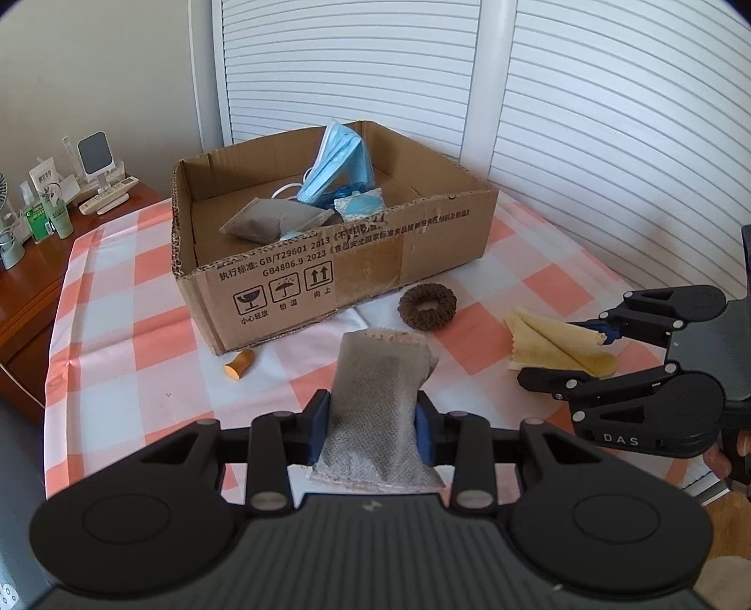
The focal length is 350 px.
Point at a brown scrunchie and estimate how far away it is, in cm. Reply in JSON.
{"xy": [426, 320], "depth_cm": 25.6}
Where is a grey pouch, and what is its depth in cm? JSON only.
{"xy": [262, 221], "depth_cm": 29.2}
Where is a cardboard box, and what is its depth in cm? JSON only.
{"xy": [246, 293], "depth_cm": 21.1}
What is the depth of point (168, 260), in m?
0.316
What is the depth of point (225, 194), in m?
0.386
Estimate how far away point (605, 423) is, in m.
0.143
